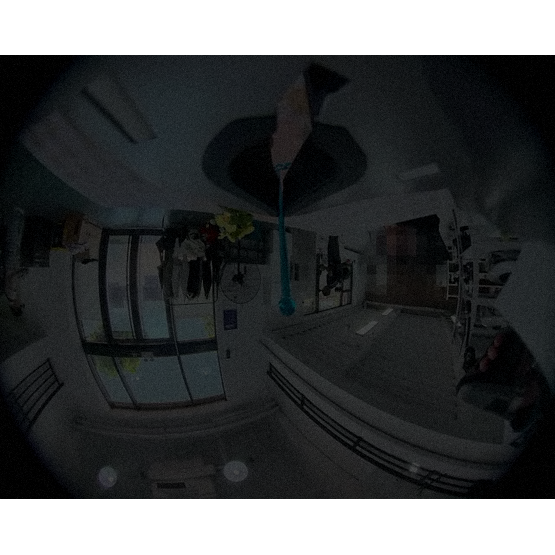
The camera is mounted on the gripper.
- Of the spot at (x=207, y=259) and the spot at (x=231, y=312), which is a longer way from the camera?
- the spot at (x=231, y=312)
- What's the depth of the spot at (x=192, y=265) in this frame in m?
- about 2.05 m
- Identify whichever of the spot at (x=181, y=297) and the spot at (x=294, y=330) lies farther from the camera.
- the spot at (x=294, y=330)
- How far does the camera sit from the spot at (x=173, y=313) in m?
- about 2.26 m
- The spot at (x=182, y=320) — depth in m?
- about 2.37 m
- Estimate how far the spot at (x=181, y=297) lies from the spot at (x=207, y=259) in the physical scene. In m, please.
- about 0.96 m
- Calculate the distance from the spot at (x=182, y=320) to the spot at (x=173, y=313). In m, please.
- about 0.25 m
